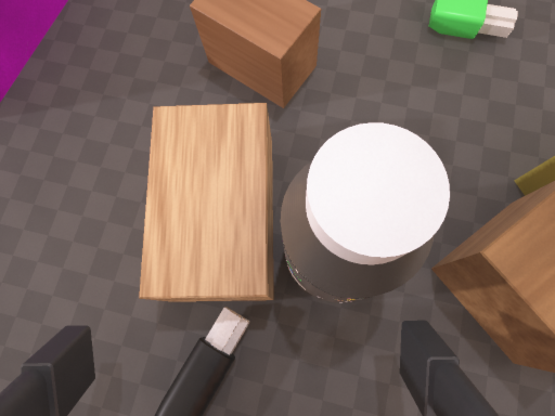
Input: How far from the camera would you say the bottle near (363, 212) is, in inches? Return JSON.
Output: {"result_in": 3.3}
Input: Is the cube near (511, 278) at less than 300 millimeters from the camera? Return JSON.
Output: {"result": true}
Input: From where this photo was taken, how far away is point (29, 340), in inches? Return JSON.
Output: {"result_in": 6.8}
